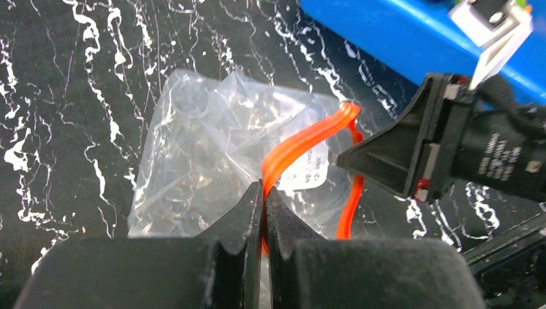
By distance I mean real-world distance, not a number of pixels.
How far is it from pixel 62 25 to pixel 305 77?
0.366 m

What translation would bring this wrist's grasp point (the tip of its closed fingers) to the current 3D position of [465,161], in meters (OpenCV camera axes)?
(0.142, -0.016, 0.046)

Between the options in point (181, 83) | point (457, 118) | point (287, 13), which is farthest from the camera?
point (287, 13)

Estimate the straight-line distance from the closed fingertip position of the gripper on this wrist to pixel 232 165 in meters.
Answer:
0.236

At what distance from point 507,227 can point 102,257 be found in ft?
1.716

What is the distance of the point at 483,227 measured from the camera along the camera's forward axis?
39.3cm

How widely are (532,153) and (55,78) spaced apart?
0.521 m

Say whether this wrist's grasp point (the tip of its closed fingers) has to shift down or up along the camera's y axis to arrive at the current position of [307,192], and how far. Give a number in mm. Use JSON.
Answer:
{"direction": "down", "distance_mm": 29}

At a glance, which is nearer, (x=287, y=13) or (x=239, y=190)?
(x=239, y=190)

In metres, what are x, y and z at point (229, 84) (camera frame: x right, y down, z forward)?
(-0.056, -0.106, 0.405)

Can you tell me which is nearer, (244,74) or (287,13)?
(244,74)

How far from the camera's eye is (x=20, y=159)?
0.358 m

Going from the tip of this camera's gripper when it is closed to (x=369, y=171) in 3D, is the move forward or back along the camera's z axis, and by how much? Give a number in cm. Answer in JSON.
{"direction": "forward", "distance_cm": 10.7}

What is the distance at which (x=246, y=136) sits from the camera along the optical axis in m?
0.391

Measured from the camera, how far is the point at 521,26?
7.02 inches

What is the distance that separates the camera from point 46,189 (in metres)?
0.353

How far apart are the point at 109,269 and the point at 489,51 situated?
0.803 feet

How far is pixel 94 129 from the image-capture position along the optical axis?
0.375m

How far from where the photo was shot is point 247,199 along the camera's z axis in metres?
0.120

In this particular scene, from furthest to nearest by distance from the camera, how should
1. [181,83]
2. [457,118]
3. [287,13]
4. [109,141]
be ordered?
[287,13] > [181,83] > [109,141] > [457,118]

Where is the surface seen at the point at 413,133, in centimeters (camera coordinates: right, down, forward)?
(11.6, -1.9, 22.1)

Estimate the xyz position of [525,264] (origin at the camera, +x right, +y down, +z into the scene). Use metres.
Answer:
(0.355, 0.148, 0.379)

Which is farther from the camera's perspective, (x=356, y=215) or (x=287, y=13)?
(x=287, y=13)

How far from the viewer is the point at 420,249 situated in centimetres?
3.3

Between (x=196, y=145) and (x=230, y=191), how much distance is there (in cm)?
7.9

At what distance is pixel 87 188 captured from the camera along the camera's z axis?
0.358 meters

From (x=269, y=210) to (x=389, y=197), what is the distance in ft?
1.083
